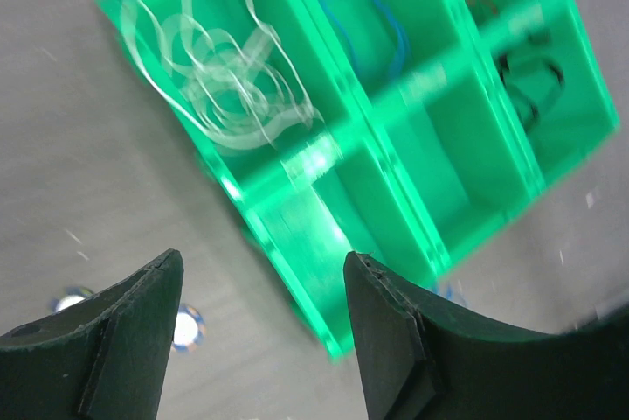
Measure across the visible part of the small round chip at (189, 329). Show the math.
Physical size ≈ 4.0 cm
Edges: (186, 351), (193, 308)
Apparent size = √((193 - 186)² + (351 - 308)²) = 44 px
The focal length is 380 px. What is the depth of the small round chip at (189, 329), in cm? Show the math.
Distance = focal length · physical size / apparent size = 380 · 4.0 / 44 = 34.5 cm
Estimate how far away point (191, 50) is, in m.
0.317
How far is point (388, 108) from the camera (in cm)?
29.6
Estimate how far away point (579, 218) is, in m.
0.478
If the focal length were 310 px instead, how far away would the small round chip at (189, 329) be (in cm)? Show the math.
Distance = focal length · physical size / apparent size = 310 · 4.0 / 44 = 28.2 cm
